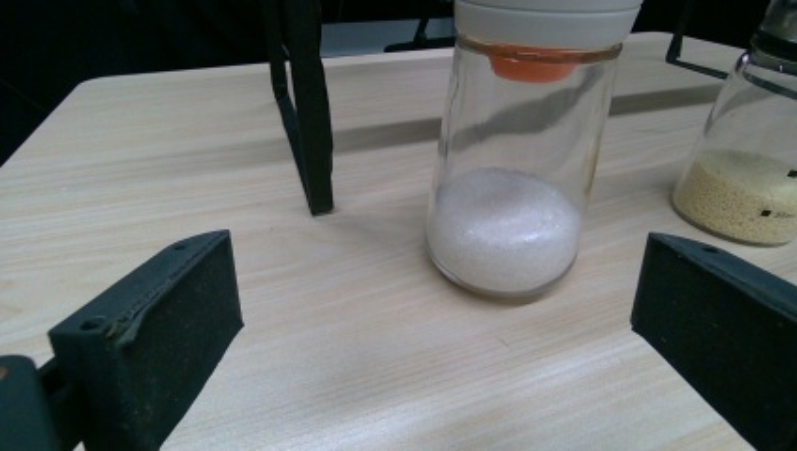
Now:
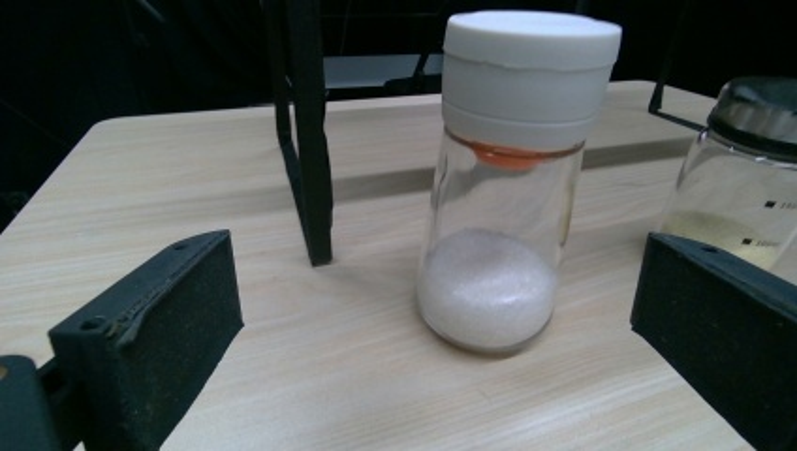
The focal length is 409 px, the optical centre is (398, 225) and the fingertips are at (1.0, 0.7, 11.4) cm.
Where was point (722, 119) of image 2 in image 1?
[772, 34]
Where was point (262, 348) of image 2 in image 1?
[259, 298]
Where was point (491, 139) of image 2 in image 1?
[515, 39]
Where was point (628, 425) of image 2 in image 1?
[662, 371]
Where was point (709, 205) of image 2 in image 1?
[745, 143]
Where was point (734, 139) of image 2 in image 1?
[784, 56]
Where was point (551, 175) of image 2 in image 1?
[583, 86]
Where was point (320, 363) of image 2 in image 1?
[323, 312]
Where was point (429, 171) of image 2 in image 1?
[435, 121]
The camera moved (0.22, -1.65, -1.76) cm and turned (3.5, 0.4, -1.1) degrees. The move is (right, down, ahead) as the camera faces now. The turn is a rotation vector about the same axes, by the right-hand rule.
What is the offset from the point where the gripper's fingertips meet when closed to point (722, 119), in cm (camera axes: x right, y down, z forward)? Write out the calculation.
Match in image 1: (772, 34)
Lens distortion: small
Without the rotation = (772, 34) rotated by (-3.5, -0.4, 1.1) degrees = (761, 72)
Shift in y = 72 - 119 = -47 px
Pixels from centre = 72 - 225 = -153 px
Depth = (focal length * move down - pixels from centre * move ahead) / shift = (409 * (-1.65) - (-153) * (-1.76)) / (-47) = (-674.85 - 269.28) / (-47) = -944.13 / (-47) = 20.1 cm
Right of the camera: about 16.1 cm
Down from the camera: about -5.3 cm
From the fingertips = (right, down, depth) - fingertips = (16.1, -5.3, 20.1) - (1.0, 0.7, 11.4) = (15.1, -6.0, 8.7) cm
Would closing now pinch that exact spot? no
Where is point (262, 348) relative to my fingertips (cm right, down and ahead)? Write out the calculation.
Match in image 1: (259, 298)
Lens distortion: small
Without the rotation = (259, 298) rotated by (-3.5, -0.4, 1.1) degrees = (252, 322)
Shift in y = 322 - 348 = -26 px
Pixels from centre = 322 - 225 = 97 px
Depth = (focal length * move down - pixels from centre * move ahead) / shift = (409 * (-1.65) - 97 * (-1.76)) / (-26) = (-674.85 - (-170.72)) / (-26) = -504.13 / (-26) = 19.4 cm
Right of the camera = (x - centre x) * depth / focal length = (262 - 398) * 19.4 / 409 = -6.5 cm
Down from the camera = (y - centre y) * depth / focal length = (348 - 225) * 19.4 / 409 = 5.8 cm
From the fingertips = (right, down, depth) - fingertips = (-6.5, 5.8, 19.4) - (1.0, 0.7, 11.4) = (-7.5, 5.1, 8.0) cm
Would closing now pinch that exact spot? no
